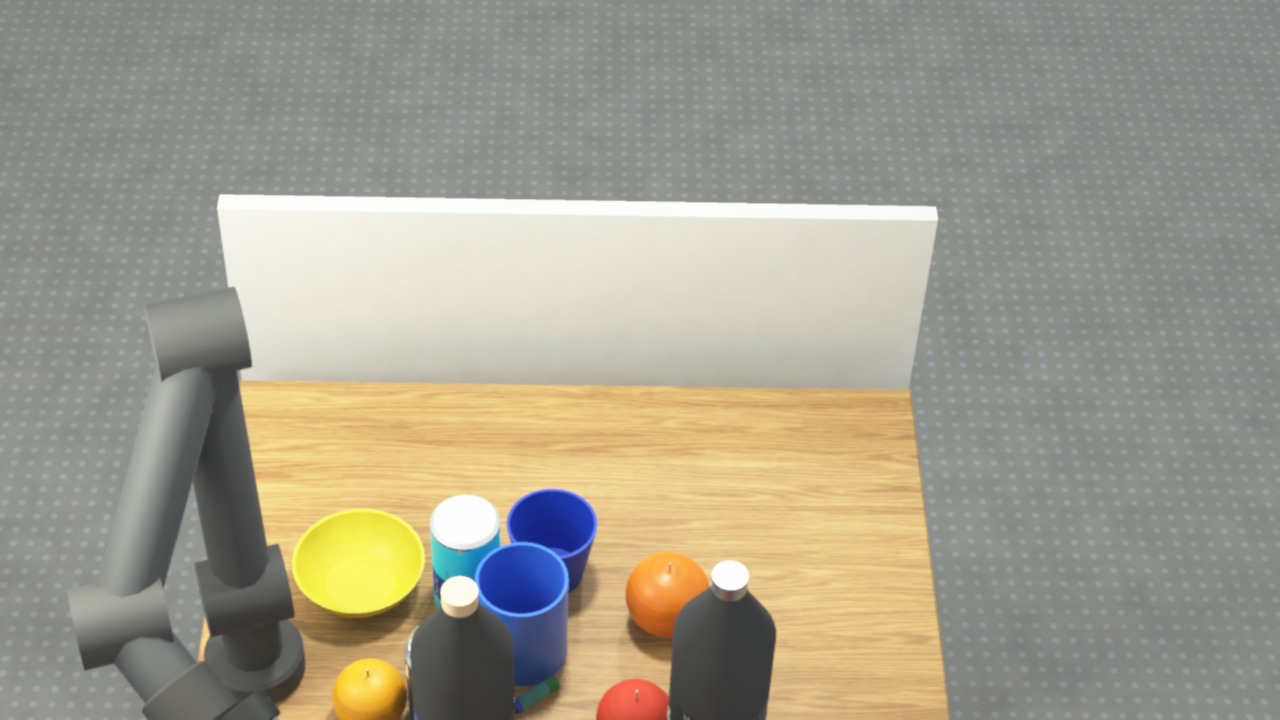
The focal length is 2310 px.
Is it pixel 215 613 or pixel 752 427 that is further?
pixel 752 427

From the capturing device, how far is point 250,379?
8.354 feet

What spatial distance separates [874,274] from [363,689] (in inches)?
28.01

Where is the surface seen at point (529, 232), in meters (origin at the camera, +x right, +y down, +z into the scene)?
(-0.114, -0.132, 2.386)

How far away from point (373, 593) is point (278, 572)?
193mm

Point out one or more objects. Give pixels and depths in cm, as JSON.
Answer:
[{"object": "mug", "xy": [526, 591], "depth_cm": 223.1}, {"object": "bottle", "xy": [462, 660], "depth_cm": 190.8}]

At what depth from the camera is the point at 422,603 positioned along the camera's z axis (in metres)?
2.266

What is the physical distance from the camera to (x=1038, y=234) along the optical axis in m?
3.982

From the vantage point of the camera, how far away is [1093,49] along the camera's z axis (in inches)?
170.53

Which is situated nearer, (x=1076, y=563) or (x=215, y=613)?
(x=215, y=613)

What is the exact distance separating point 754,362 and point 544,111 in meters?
1.716

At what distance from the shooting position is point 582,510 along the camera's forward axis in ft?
7.435

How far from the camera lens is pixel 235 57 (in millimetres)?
4238

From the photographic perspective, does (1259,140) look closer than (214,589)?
No

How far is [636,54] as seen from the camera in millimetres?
4280

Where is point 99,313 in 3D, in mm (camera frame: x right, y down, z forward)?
(-887, -76, 3785)

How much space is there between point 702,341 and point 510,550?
42.8cm

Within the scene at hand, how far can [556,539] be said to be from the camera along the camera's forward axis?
2306mm
